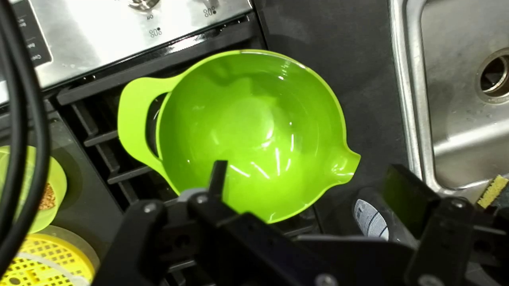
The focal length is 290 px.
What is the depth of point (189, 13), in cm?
34.9
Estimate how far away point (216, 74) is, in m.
0.293
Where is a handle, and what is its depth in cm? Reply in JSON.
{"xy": [144, 88], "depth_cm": 27.5}
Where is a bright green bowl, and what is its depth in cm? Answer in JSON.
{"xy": [251, 113], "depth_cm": 35.7}
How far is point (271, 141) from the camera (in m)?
0.366
